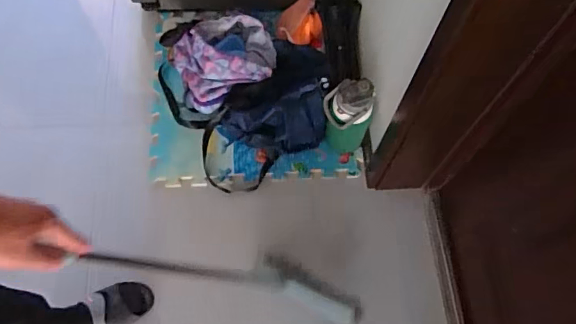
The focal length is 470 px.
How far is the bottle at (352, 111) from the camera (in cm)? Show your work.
Edge pixels: (348, 78), (348, 153)
True size ~ 19.1 cm
Size in pixels = 153 - 78 = 75 px
Distance = focal length * true size / size in pixels = 470 * 19.1 / 75 = 119.7 cm
